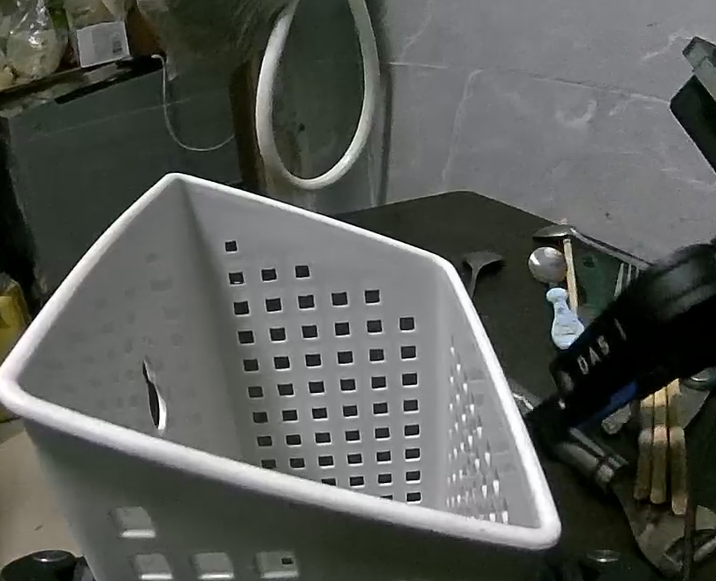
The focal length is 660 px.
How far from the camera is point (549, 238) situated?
0.61m

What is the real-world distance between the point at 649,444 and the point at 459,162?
528 mm

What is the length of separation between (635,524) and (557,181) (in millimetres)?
437

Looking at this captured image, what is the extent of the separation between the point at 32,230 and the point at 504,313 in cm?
100.8

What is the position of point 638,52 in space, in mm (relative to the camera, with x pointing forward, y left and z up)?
(507, -239, 209)

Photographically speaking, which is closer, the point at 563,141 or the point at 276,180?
the point at 563,141

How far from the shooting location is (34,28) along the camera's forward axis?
69.94 inches

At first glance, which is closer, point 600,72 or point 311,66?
point 600,72

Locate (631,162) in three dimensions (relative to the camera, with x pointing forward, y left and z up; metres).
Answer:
(0.553, -0.245, 0.119)

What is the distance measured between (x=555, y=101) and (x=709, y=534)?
18.33 inches

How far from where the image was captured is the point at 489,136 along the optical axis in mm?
727

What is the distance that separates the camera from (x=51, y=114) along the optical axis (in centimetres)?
109.8

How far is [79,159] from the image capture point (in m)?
1.15

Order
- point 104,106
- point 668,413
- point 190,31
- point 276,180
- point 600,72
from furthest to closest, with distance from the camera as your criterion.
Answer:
point 104,106
point 276,180
point 190,31
point 600,72
point 668,413

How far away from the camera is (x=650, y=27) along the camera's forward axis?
0.49 m

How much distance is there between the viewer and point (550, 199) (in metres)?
0.67

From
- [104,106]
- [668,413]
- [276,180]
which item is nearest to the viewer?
[668,413]

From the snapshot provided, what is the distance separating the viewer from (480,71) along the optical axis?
70.8cm

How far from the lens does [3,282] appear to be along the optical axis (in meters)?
1.61

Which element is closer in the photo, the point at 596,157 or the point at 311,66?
the point at 596,157

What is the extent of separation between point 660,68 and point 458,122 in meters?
0.31

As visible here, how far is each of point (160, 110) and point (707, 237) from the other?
39.32 inches

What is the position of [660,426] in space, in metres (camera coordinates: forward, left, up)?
(0.336, -0.169, -0.071)
